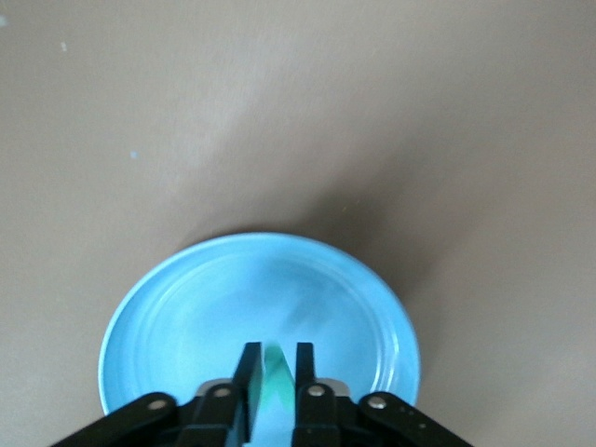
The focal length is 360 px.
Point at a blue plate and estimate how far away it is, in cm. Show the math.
Position in the image: (274, 289)
Opposite edges: (109, 325), (407, 316)
Size in the image = sqrt((407 - 109)**2 + (325 - 316)**2) = 298 px
True size ~ 17.6 cm
Distance from the camera = focal length * true size / size in the image = 360 * 17.6 / 298 = 21.3 cm
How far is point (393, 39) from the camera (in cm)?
20.7
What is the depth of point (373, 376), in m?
0.242
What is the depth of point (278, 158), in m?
0.218
